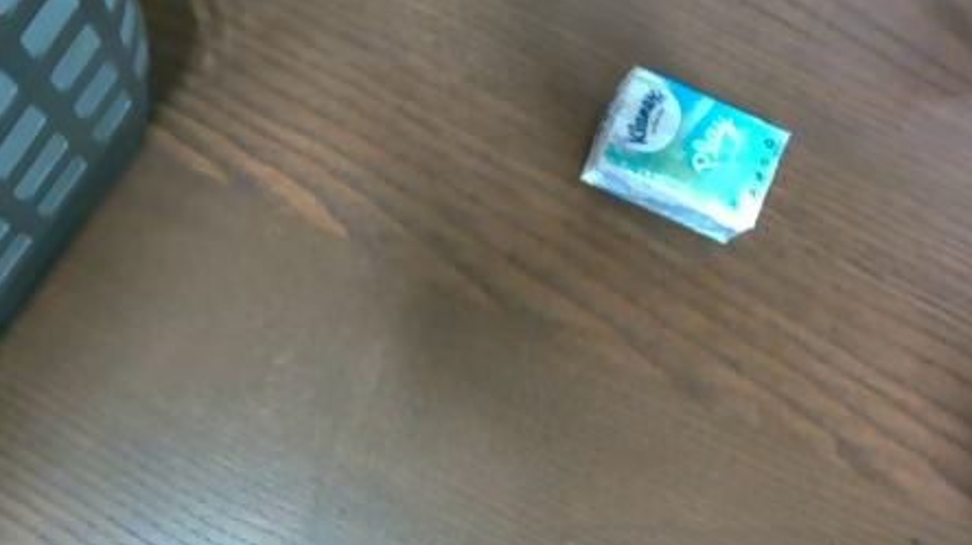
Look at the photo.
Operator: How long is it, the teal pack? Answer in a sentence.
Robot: It comes to about 7.5 centimetres.
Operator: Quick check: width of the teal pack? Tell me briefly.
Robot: About 5.2 centimetres.
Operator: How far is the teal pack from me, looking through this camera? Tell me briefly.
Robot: Close to 30.6 centimetres.
